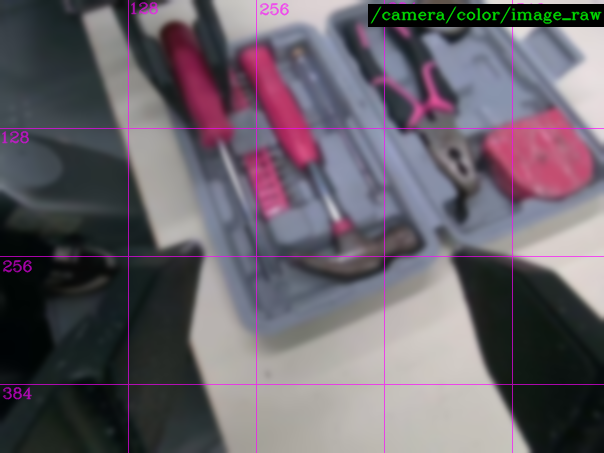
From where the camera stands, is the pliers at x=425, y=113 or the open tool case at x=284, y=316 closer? The open tool case.
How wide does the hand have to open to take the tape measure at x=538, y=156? 0.061 m.
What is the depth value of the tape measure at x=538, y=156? 0.231 m.
